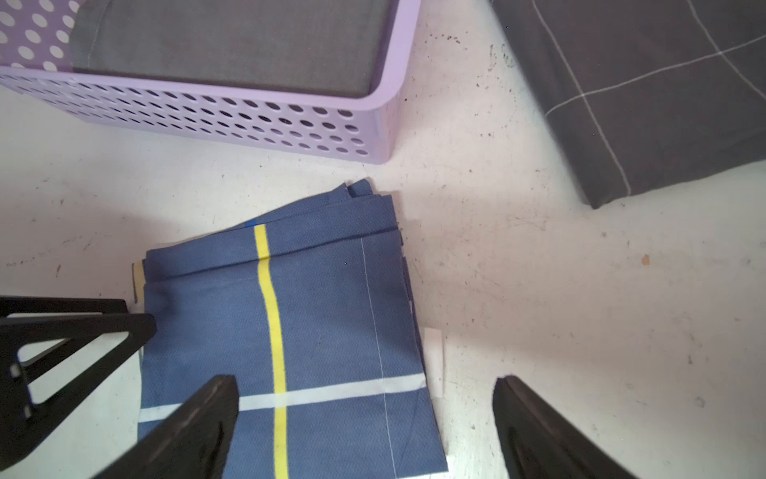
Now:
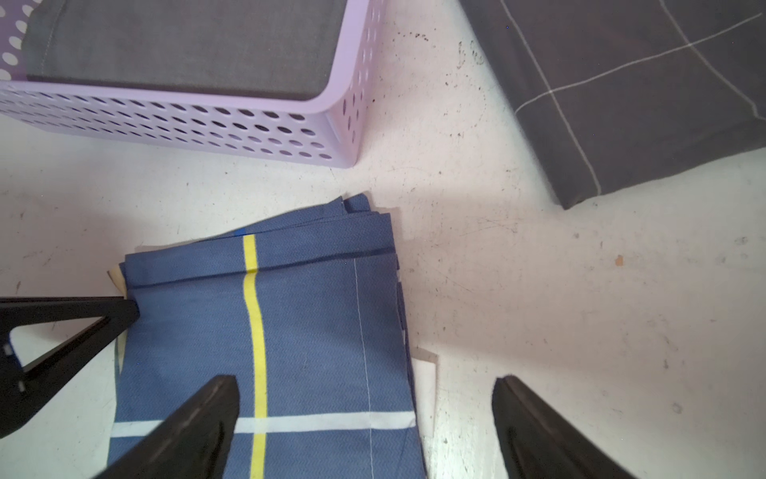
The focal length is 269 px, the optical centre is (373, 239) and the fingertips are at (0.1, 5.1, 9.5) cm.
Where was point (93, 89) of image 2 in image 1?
[139, 82]
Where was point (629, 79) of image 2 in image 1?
[660, 85]
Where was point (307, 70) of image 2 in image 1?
[346, 68]
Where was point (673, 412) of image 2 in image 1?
[696, 406]
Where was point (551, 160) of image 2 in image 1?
[582, 161]
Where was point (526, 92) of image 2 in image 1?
[557, 94]
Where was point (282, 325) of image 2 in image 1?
[296, 306]
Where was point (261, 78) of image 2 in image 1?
[301, 75]
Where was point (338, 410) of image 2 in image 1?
[353, 379]
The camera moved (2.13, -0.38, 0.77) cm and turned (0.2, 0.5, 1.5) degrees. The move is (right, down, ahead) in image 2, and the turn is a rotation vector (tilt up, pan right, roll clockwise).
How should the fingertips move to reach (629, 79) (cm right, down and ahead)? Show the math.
In image 1: (660, 85)
Lens distortion: small
With the camera's turn undone = (660, 85) rotated by (-0.2, -0.5, -1.5) degrees = (650, 80)
Disparity in x = 650 - 629 = 21 px
Pixels from centre = 650 - 373 = 277 px
Depth = (focal length · move right - pixels from centre · move ahead) / disparity = (269 · 2.13 - 277 · 0.77) / 21 = (572.97 - 213.29) / 21 = 359.68 / 21 = 17.1 cm
Right of the camera ≈ 16.4 cm
Down from the camera ≈ -9.5 cm
Offset = (right, down, depth) - fingertips = (16.4, -9.5, 17.1) - (0.1, 5.1, 9.5) = (16.3, -14.6, 7.6) cm
Is that point where the fingertips would close? no
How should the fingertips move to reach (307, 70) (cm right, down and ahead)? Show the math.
In image 1: (346, 68)
Lens distortion: small
With the camera's turn undone = (346, 68) rotated by (-0.2, -0.5, -1.5) degrees = (339, 70)
Disparity in x = 339 - 307 = 32 px
Pixels from centre = 339 - 373 = -34 px
Depth = (focal length · move right - pixels from centre · move ahead) / disparity = (269 · 2.13 - (-34) · 0.77) / 32 = (572.97 - (-26.18)) / 32 = 599.15 / 32 = 18.7 cm
Right of the camera ≈ -4.6 cm
Down from the camera ≈ -11.0 cm
Offset = (right, down, depth) - fingertips = (-4.6, -11.0, 18.7) - (0.1, 5.1, 9.5) = (-4.7, -16.1, 9.2) cm
Is that point where the fingertips would close? no
